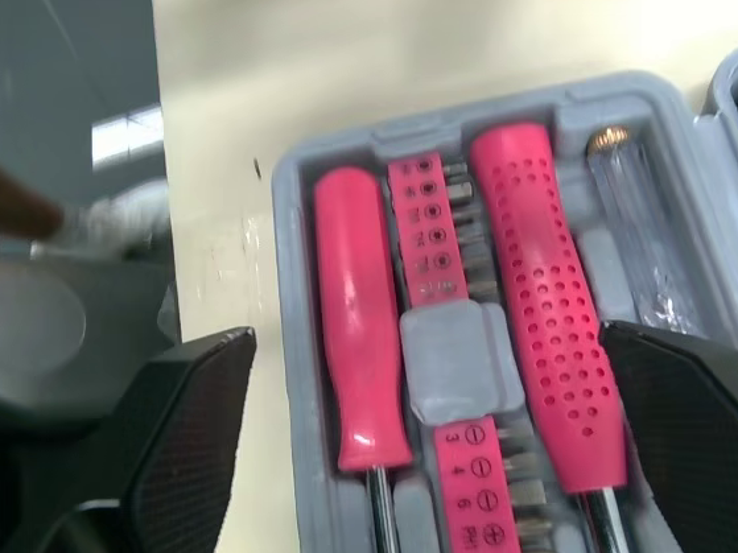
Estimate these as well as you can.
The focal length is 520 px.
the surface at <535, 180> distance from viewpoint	14.8 centimeters
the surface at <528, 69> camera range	18.5 centimeters
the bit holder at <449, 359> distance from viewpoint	14.0 centimeters
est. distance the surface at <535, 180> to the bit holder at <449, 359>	5.7 centimeters
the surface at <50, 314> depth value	26.7 centimeters
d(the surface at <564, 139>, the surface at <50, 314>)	25.7 centimeters
